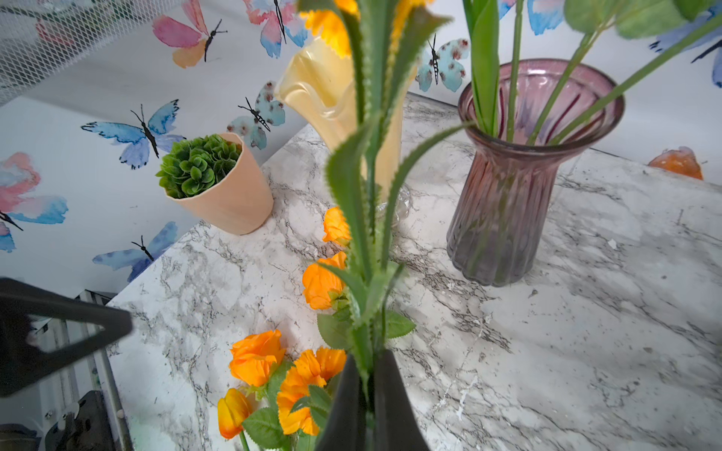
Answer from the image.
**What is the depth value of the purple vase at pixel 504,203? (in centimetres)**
About 21.8 cm.

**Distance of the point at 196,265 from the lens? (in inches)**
About 17.7 in.

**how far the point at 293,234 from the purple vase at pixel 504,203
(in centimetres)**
About 32.6 cm.

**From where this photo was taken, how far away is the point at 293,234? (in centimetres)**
About 43.5 cm.

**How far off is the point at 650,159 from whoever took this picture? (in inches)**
About 14.5 in.

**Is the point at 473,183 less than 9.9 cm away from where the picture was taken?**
No.

